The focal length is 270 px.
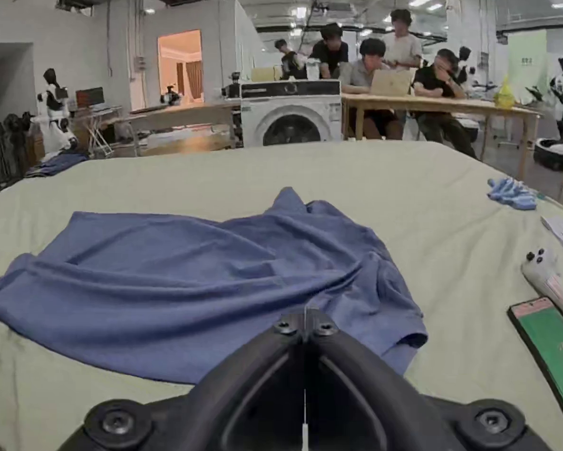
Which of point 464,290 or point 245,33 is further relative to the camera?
point 245,33

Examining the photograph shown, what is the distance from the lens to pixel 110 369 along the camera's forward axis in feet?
0.732

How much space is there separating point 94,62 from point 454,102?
6.613 m

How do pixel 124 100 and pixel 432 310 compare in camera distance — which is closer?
pixel 432 310

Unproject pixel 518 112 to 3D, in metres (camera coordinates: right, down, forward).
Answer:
(1.730, -0.776, 1.341)

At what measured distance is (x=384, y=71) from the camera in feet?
5.179

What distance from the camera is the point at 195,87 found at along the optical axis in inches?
232.48

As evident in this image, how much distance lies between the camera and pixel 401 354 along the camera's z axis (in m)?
0.222

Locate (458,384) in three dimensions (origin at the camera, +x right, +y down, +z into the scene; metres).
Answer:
(0.158, 0.154, 0.189)

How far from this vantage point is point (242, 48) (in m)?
5.794

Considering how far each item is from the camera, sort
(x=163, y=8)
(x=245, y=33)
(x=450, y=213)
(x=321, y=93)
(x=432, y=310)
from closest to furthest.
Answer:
(x=432, y=310) → (x=450, y=213) → (x=321, y=93) → (x=163, y=8) → (x=245, y=33)

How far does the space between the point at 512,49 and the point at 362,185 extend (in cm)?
551.6

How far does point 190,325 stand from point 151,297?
0.079 meters

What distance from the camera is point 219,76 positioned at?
556.4cm

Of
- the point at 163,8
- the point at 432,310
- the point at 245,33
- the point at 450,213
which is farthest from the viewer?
the point at 245,33

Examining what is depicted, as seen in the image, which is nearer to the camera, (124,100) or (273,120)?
(273,120)

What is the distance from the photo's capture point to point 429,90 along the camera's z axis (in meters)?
1.929

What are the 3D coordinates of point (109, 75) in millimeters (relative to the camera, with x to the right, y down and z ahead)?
(-3990, -3206, 4698)

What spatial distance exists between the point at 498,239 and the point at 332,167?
19.74 inches

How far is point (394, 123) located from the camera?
2.004 m

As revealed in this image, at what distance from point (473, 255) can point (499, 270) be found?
50 millimetres

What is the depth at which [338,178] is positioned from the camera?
678mm

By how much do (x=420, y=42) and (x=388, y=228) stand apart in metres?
2.722
